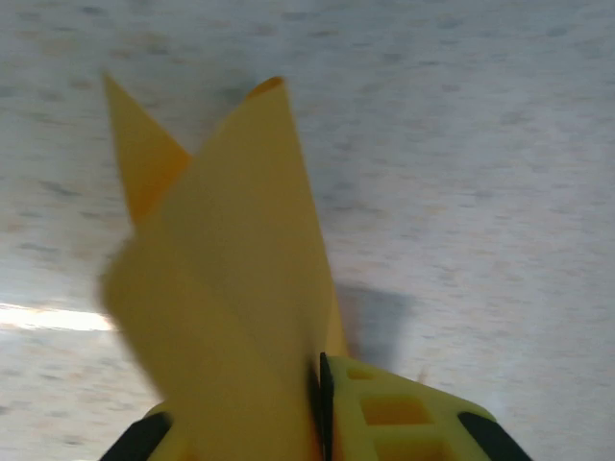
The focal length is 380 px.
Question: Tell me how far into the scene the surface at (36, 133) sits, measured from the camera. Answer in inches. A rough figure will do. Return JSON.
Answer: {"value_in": 3}

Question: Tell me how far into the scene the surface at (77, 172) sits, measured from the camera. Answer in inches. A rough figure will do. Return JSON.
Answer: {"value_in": 4}

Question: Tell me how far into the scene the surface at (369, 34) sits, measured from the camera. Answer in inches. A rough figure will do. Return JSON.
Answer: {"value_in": 4}

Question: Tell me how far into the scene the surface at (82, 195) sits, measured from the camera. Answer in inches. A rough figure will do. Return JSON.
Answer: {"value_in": 4}

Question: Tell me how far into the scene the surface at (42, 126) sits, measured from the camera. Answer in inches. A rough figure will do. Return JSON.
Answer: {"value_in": 3}

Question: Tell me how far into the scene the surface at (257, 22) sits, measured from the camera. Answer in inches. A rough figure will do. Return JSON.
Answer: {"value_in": 4}

